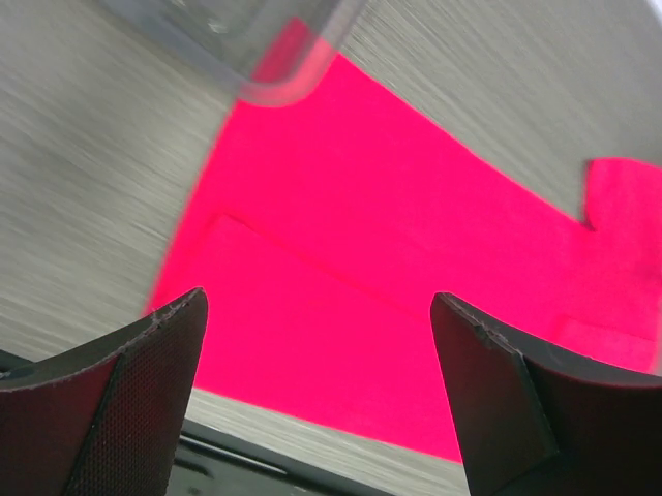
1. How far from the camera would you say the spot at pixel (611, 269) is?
approx. 530 millimetres
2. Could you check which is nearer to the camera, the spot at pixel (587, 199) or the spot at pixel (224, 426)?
the spot at pixel (224, 426)
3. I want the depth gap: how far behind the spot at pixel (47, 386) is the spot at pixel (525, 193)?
approx. 398 millimetres
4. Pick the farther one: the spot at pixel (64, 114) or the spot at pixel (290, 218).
the spot at pixel (290, 218)
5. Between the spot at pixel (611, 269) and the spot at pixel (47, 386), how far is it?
approx. 624 millimetres
